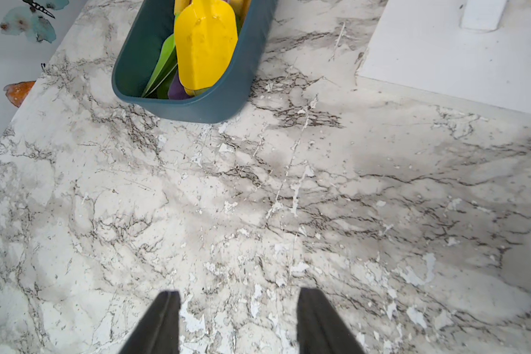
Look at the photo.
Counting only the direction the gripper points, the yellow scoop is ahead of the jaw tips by 28 centimeters.
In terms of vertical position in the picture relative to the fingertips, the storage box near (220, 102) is further up.
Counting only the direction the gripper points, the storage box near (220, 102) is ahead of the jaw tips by 22 centimeters.
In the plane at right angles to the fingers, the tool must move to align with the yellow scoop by 3 centimeters to the left and 4 centimeters up.
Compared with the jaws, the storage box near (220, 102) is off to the left.
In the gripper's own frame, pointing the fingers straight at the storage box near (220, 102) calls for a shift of 1 centimeter to the left and 2 centimeters down.
